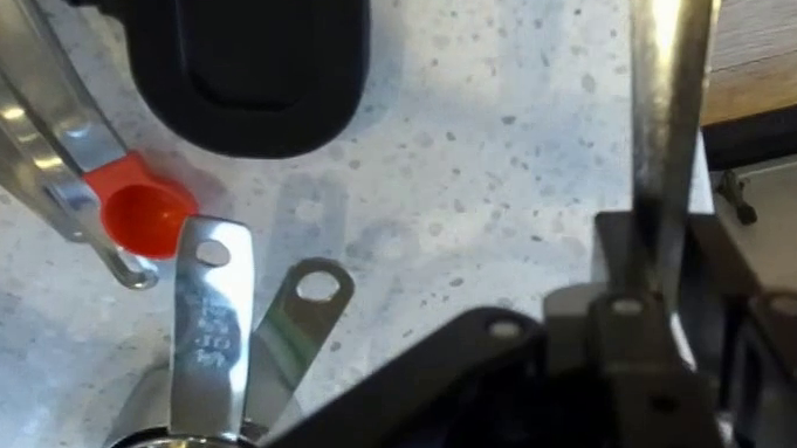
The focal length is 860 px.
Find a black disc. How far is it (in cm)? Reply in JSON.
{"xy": [248, 16], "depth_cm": 18.8}
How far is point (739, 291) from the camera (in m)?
0.137
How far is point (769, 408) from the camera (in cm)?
12.1
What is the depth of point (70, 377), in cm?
25.7
